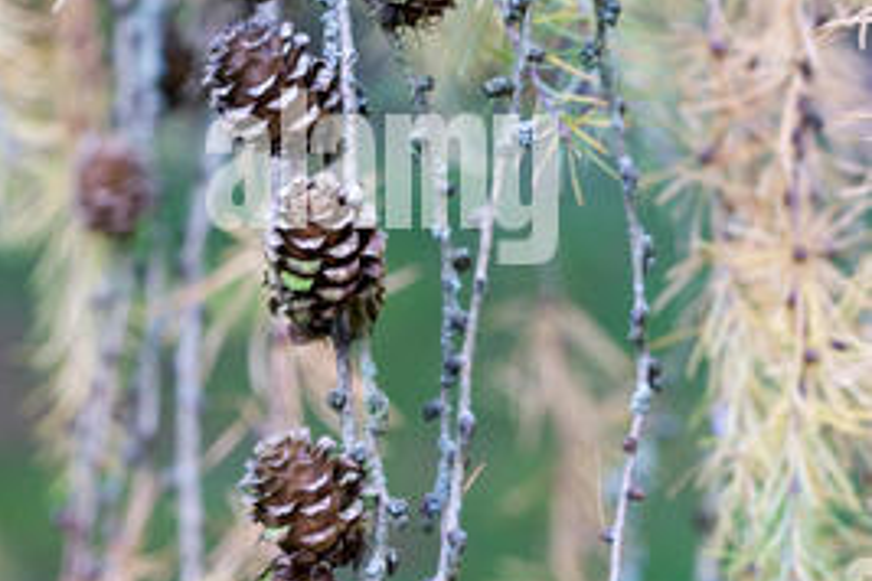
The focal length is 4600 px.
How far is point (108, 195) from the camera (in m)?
1.253
